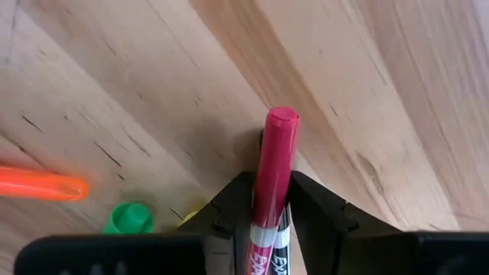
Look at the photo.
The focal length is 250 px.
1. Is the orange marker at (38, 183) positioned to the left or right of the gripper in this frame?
Left
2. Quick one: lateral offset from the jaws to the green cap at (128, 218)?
Left by 6.4 cm
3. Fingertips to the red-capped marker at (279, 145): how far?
Approx. 3.2 cm
